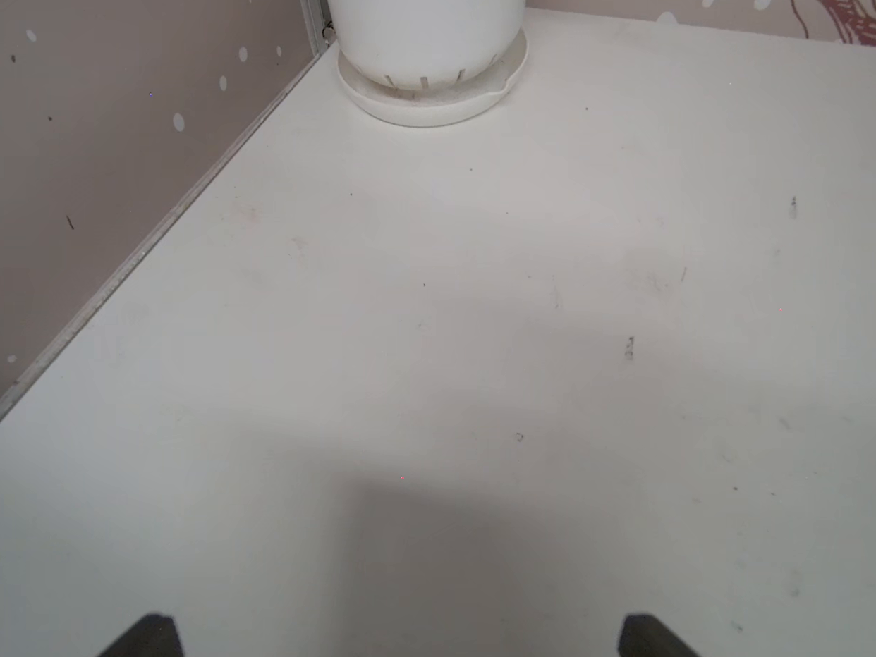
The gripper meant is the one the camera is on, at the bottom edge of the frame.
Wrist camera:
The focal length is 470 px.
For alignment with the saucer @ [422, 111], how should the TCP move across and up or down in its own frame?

1.1 cm right and 8.9 cm up

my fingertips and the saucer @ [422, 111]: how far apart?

25.7 cm

